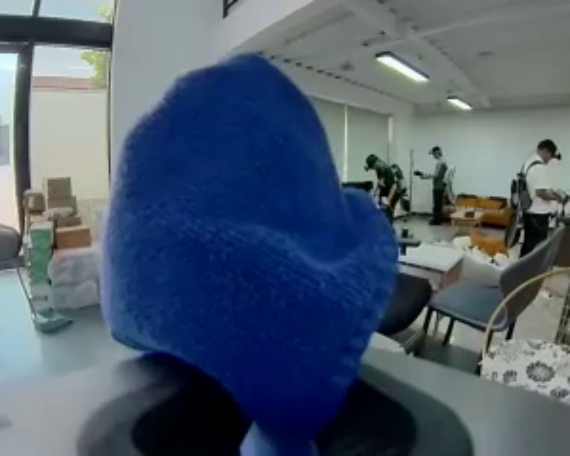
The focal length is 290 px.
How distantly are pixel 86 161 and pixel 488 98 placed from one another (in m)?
6.893

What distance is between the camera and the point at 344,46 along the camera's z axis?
3206 mm

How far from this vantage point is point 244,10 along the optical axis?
246.7cm

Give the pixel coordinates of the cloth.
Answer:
(239, 271)

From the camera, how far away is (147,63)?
2780 mm

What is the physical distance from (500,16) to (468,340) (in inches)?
105.73

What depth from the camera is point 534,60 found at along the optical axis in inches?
108.62

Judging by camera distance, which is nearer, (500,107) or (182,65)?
(182,65)

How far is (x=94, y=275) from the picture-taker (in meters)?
2.000

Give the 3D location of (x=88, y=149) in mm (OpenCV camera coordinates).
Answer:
(-2278, -867, 2869)

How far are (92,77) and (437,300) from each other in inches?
154.45

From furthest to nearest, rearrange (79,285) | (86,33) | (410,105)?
(410,105) > (86,33) > (79,285)

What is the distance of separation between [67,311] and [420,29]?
13.894 ft

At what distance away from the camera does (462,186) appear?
5.513 meters

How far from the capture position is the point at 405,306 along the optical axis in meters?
1.129

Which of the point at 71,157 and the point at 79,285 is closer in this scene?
the point at 79,285

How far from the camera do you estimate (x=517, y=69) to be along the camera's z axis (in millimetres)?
3206

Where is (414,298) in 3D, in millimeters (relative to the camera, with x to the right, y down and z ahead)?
(562, 314, 1188)
